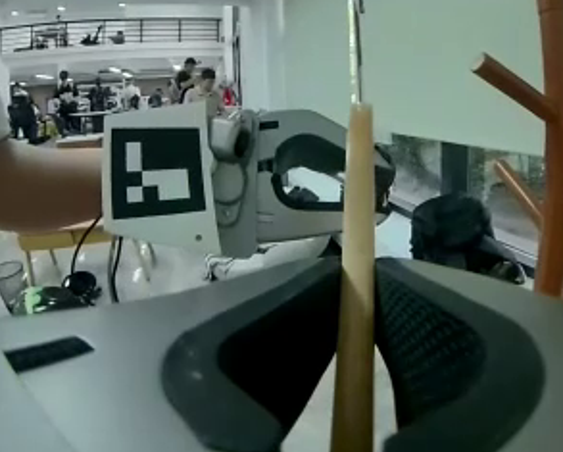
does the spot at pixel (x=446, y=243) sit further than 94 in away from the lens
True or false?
false
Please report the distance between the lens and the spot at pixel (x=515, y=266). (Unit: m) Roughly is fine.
0.97 m
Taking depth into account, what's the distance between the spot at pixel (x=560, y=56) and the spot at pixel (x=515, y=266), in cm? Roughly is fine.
113 cm
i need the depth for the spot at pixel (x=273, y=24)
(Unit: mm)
3018 mm
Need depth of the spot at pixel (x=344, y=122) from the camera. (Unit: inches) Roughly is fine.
81 in
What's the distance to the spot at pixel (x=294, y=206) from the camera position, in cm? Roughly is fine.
21 cm
